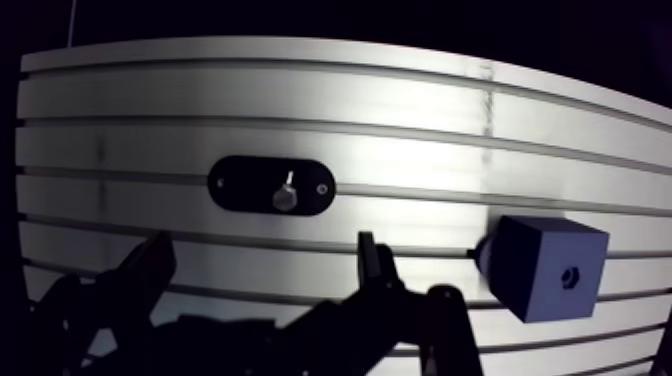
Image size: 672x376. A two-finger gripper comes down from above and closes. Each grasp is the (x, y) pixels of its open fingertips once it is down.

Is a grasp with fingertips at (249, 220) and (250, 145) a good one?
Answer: Yes

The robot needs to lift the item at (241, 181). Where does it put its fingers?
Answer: [[269, 225], [273, 145]]

